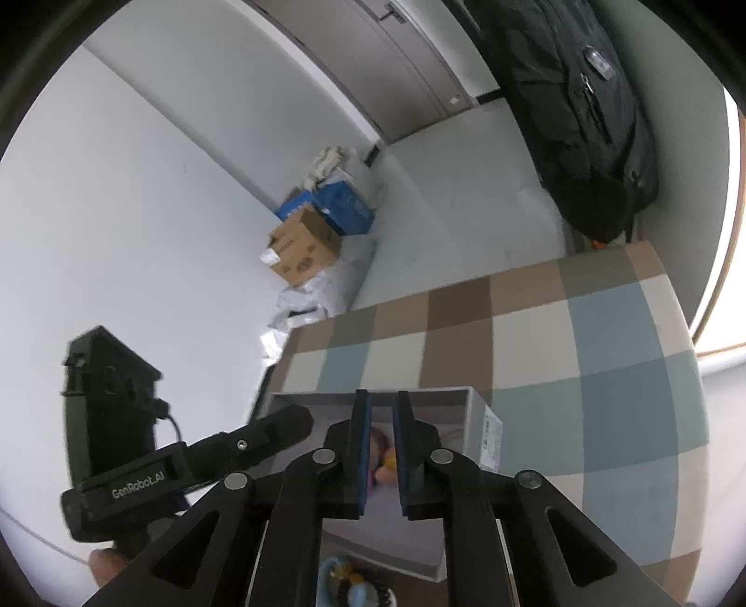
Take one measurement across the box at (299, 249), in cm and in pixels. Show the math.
Physical span ≈ 29.4 cm
Opposite edges: (275, 272), (328, 224)
Apparent span = √((328 - 275)² + (272 - 224)²) = 72 px
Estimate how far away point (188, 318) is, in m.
0.879
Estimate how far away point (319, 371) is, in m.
0.316
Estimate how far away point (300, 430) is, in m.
0.133
